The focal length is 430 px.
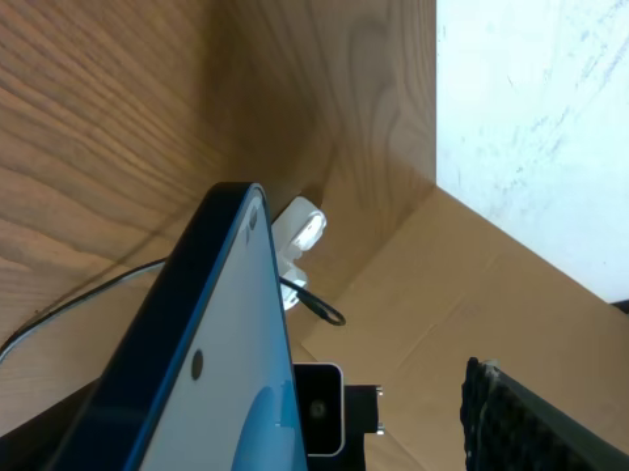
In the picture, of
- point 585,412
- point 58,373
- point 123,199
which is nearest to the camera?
point 123,199

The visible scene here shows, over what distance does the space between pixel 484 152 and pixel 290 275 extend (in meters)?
0.342

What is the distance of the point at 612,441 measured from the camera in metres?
0.644

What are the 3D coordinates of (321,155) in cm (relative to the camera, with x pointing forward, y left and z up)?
(40.4, -0.7, 7.6)

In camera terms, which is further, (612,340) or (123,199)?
(612,340)

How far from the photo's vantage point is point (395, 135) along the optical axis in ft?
1.679

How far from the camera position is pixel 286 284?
39.3 centimetres

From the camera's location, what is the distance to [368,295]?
81.4 centimetres

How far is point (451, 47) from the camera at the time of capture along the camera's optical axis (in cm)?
43.1

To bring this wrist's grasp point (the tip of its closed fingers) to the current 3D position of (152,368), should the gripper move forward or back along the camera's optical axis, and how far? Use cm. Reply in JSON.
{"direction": "back", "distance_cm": 4.6}

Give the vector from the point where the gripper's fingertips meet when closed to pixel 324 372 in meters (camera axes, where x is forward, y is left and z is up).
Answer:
(0.113, -0.005, -0.033)

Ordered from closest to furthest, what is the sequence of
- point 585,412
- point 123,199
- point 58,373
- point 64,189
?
point 64,189, point 123,199, point 58,373, point 585,412

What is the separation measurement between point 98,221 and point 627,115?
0.398m

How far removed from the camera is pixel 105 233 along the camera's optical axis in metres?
0.263

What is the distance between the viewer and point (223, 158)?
30.2 centimetres

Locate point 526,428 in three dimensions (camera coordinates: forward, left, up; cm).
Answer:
(7.3, -3.7, -3.4)

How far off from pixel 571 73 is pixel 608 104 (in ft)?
0.126

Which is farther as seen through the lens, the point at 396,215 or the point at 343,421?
the point at 396,215

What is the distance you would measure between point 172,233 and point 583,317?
2.258ft

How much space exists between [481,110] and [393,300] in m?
0.409

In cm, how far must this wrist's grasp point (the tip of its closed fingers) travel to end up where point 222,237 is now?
4.6

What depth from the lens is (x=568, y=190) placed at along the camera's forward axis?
0.499m

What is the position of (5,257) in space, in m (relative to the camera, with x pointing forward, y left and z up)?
(0.220, 0.161, -0.011)

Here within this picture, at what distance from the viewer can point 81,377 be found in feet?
1.131

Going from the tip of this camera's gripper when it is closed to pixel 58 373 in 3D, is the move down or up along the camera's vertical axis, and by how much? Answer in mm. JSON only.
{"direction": "down", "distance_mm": 71}

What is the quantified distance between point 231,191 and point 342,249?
1.889 ft

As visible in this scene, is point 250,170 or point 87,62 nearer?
point 87,62
